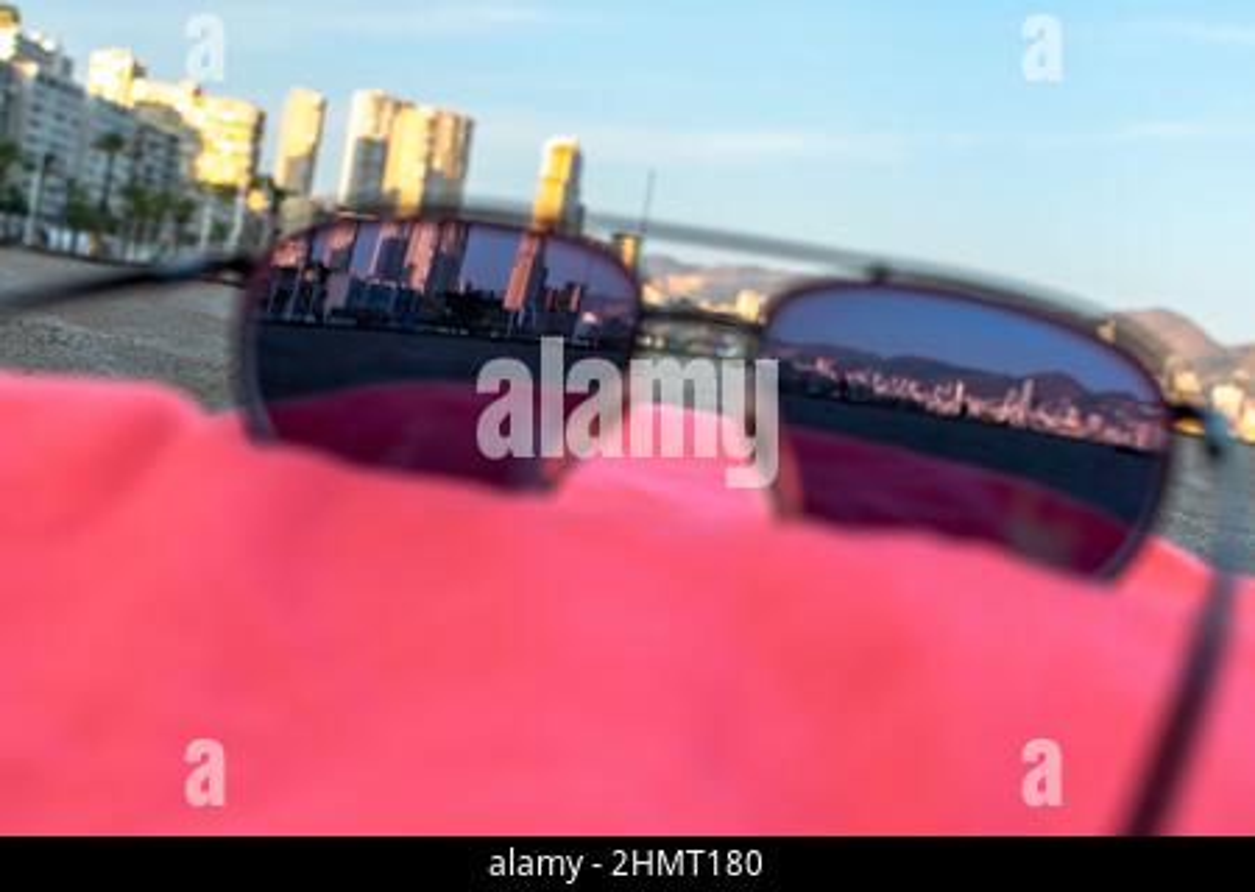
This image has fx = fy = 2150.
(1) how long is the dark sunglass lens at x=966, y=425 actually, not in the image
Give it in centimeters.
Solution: approximately 5.8 centimeters
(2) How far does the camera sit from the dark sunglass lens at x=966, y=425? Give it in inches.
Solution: approximately 11.8 inches
